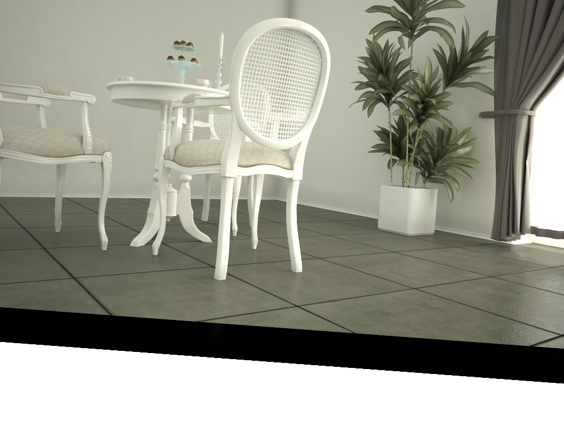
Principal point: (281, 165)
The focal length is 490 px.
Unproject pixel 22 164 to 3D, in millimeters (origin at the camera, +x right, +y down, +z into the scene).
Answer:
(-2317, -5, 4347)

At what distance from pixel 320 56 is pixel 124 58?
3285 mm

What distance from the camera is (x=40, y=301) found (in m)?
1.52

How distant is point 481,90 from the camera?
11.6 ft

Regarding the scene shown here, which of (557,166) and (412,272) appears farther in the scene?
(557,166)

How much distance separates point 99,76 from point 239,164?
3.23 m

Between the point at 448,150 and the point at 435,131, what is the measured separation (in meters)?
0.43

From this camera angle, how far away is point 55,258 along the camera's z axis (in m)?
2.11

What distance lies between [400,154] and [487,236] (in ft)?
2.99

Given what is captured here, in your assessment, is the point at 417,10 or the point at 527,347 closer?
the point at 527,347

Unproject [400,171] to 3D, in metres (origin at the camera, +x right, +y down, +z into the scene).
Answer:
(1.08, 0.05, 4.46)

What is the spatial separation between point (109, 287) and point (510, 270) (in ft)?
6.55

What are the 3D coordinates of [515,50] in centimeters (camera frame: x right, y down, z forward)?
(161, -80, 336)

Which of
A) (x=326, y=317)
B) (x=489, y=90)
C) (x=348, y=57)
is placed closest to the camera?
(x=326, y=317)

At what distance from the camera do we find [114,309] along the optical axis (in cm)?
150

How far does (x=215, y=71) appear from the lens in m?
5.42

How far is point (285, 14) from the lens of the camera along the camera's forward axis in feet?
19.5

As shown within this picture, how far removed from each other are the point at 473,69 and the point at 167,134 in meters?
2.32

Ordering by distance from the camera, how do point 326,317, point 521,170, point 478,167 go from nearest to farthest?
point 326,317 < point 521,170 < point 478,167

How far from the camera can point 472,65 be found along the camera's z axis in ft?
12.8

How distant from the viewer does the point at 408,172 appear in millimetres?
4373

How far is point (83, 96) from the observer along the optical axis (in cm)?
221
